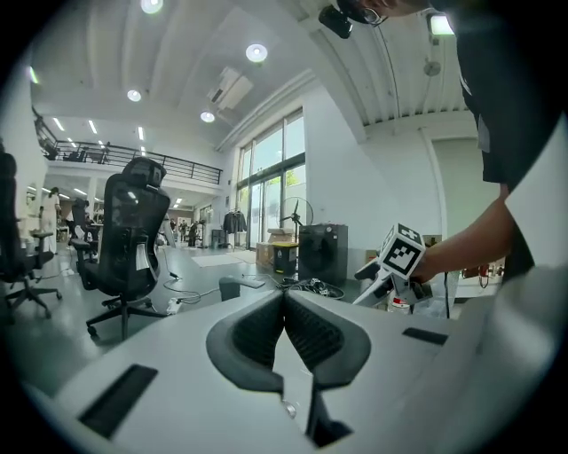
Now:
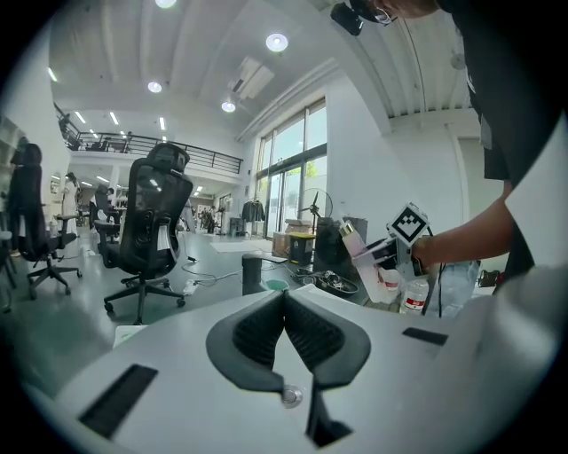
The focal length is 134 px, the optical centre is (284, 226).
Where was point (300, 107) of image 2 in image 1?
[278, 117]
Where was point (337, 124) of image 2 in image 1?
[315, 133]
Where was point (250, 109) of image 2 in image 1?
[229, 119]
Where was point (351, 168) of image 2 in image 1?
[330, 176]
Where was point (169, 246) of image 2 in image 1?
[148, 265]
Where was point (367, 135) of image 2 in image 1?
[344, 143]
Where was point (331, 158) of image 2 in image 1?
[309, 166]
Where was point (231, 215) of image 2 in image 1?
[212, 226]
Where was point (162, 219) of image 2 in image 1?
[140, 237]
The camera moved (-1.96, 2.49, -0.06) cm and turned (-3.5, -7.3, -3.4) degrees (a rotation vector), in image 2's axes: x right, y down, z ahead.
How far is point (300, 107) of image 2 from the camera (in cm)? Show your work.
Same point in image 1: (278, 117)
Lens distortion: too large to triangulate
Estimated depth ≈ 390.1 cm
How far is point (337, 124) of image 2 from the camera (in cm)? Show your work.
Same point in image 1: (315, 133)
Lens distortion: too large to triangulate
Estimated depth ≈ 260.4 cm
